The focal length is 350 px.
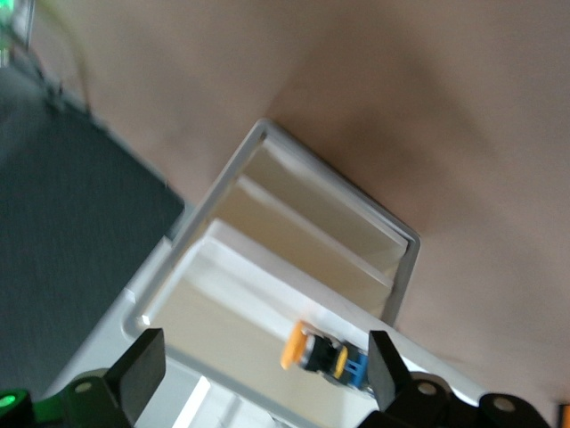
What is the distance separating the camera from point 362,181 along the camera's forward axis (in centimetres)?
45.4

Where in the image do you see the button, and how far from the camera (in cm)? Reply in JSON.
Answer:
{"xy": [321, 352], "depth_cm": 24.4}

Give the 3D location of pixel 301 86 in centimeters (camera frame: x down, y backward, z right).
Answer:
(-14.1, -37.0, 1.5)

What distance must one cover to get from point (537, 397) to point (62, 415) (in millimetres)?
1004

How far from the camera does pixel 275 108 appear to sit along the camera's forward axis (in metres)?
0.419

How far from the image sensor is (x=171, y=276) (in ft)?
1.125

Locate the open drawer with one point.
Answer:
(223,312)

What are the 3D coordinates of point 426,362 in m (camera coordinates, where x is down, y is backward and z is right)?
(0.099, -0.234, 0.094)

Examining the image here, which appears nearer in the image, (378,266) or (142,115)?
(378,266)

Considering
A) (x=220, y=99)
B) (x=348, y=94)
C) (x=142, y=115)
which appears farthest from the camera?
(x=142, y=115)

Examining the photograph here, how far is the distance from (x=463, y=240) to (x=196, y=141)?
43.3cm

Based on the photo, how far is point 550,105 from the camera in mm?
266

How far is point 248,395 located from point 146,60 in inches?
17.05

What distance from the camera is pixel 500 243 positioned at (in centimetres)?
42.4

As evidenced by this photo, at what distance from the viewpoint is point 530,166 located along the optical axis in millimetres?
317

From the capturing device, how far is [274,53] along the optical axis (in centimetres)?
35.2

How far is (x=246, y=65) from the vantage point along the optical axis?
0.384m

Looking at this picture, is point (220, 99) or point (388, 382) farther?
point (220, 99)

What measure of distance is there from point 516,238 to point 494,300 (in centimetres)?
17.7
